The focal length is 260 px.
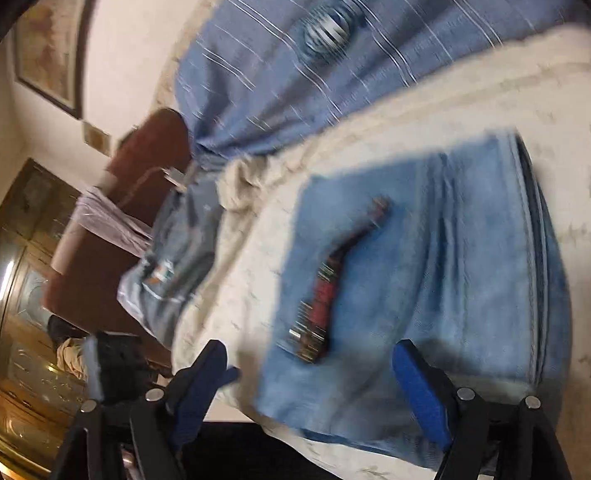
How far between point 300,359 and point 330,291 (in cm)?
4.9

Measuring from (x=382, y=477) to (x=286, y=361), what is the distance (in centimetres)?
11.4

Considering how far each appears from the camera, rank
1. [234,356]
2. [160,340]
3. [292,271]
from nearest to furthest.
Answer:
[292,271]
[234,356]
[160,340]

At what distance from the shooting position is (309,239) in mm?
213

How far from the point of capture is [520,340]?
0.073 m

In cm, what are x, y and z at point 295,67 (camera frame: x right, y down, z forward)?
(-0.4, -32.8, 40.3)

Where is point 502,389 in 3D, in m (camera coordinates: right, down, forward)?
(0.087, 0.060, 0.067)

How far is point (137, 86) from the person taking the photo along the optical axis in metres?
0.915

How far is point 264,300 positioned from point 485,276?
0.263 metres

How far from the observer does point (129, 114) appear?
42.86 inches

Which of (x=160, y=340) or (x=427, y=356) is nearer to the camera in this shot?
(x=427, y=356)

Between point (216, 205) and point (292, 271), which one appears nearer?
point (292, 271)

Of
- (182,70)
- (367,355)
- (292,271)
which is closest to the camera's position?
(367,355)

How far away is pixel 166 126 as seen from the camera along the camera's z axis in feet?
3.156

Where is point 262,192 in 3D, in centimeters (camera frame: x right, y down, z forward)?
(-7.0, -10.1, 53.7)

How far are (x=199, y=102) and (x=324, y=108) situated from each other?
356 millimetres

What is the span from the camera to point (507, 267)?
0.090 meters

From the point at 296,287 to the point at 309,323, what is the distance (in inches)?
1.51

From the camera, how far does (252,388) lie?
0.809 feet

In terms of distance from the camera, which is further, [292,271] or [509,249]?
[292,271]

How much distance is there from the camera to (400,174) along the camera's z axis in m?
0.157

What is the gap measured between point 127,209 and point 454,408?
3.403ft

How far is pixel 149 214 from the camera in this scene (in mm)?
855
